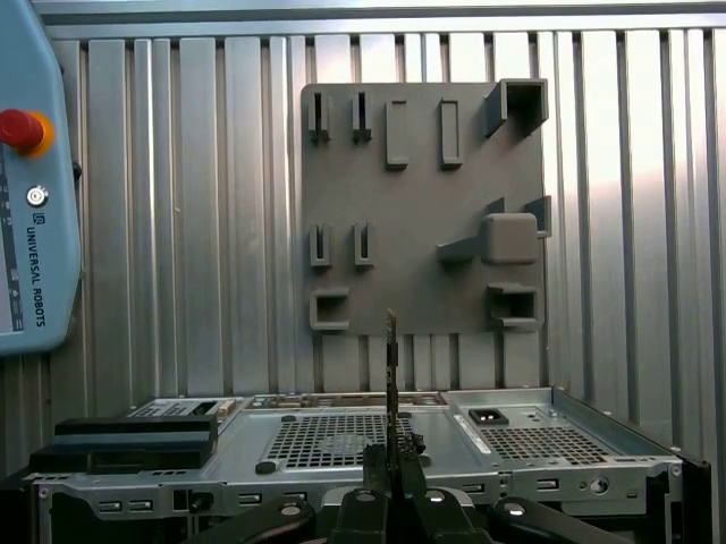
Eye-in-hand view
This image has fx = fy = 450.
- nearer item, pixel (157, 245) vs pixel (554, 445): pixel (554, 445)
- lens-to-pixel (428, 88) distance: 15.2 inches
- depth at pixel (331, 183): 15.1 inches
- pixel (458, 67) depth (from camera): 15.5 inches
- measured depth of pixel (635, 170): 15.6 inches
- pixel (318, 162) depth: 15.1 inches
